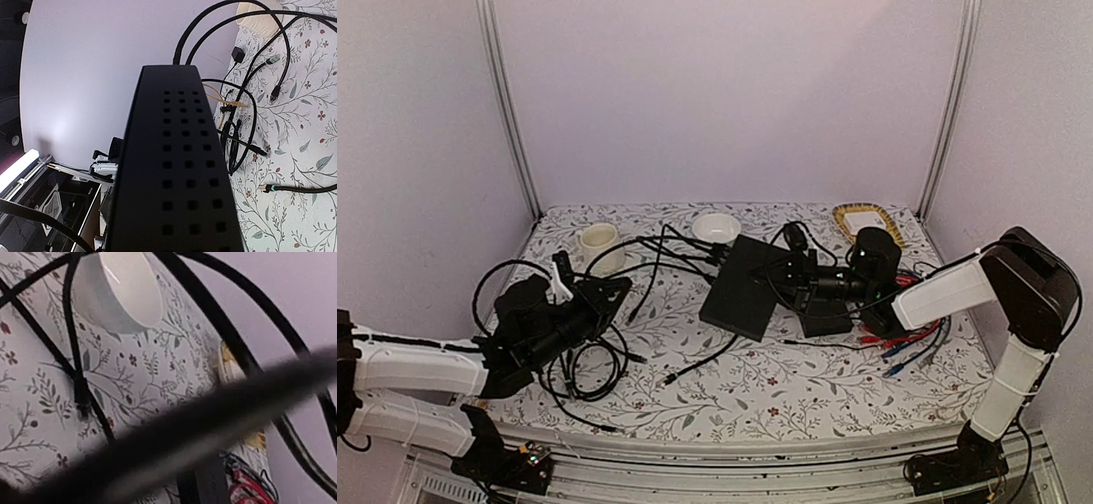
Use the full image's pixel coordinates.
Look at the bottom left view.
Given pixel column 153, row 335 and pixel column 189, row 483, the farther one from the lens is pixel column 153, row 335.
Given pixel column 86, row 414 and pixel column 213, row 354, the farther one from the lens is pixel column 213, row 354.
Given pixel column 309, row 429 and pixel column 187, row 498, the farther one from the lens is pixel column 309, row 429.
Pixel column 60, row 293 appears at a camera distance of 38.9 cm.
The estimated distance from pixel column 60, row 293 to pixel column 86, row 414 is 12.8 cm.
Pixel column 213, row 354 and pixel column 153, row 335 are 24.8 cm apart.
